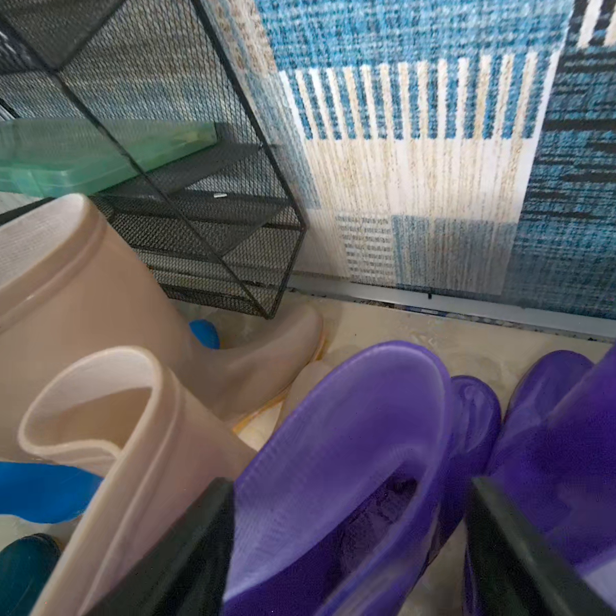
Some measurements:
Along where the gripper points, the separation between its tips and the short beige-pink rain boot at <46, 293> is 10.7 cm.
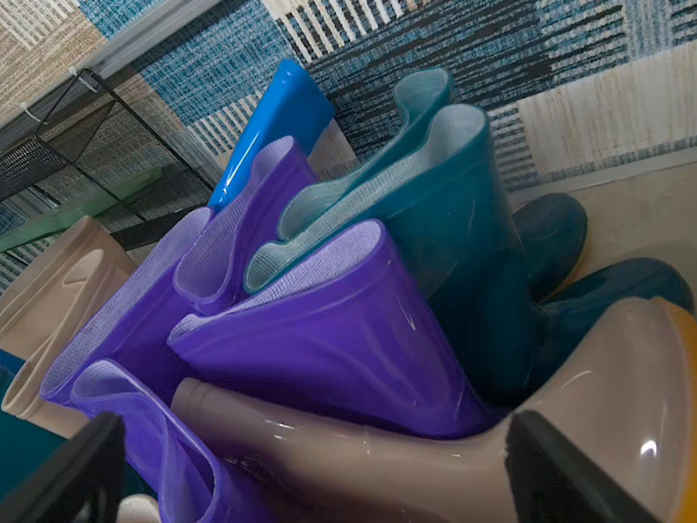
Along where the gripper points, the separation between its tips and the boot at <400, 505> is 8.6 cm.
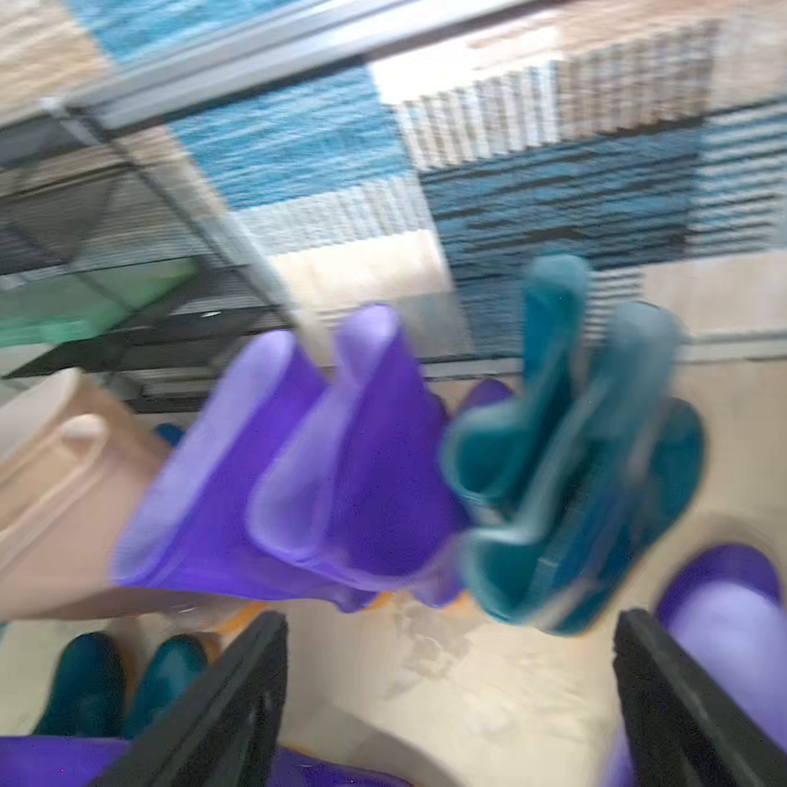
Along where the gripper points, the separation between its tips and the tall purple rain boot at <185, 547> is 13.0 cm.
